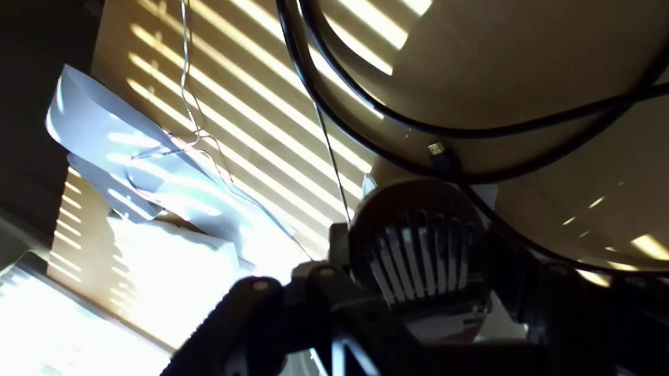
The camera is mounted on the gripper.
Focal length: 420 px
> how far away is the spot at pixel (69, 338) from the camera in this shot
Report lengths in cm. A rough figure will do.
71
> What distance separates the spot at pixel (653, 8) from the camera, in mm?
260
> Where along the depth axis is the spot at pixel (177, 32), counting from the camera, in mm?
362
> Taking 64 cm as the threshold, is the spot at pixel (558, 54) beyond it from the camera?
no
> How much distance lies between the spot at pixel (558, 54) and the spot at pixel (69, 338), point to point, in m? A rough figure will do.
0.81
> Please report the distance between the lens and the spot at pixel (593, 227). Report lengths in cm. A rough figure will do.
36
